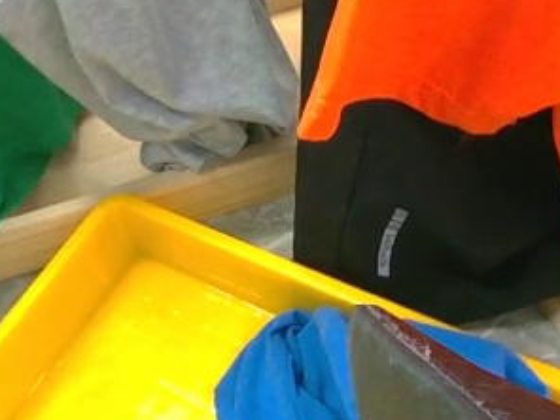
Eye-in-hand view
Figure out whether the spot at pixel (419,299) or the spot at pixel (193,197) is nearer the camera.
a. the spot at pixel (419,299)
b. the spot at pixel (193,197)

a

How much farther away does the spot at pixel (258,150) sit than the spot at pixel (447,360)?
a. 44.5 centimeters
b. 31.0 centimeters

a

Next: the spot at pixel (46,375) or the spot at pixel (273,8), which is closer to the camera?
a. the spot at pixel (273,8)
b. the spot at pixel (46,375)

b

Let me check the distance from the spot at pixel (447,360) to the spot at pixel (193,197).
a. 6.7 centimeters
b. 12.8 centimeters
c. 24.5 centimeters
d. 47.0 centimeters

d

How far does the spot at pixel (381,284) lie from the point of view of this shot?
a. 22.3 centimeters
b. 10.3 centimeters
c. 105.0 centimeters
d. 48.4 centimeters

d

